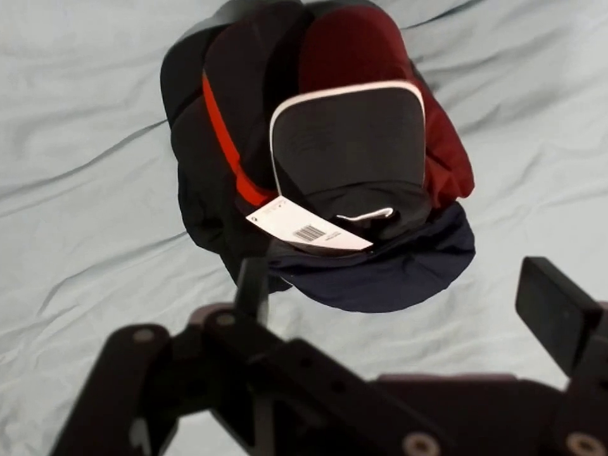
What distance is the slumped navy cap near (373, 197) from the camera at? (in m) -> 0.37 meters
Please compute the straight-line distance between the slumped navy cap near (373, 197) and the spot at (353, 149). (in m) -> 0.04 meters
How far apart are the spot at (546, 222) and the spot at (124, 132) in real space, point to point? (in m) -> 0.52 meters
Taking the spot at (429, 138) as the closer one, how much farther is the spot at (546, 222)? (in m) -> 0.19 meters
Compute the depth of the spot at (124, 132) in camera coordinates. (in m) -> 0.52 meters
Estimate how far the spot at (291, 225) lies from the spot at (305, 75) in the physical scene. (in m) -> 0.13 meters
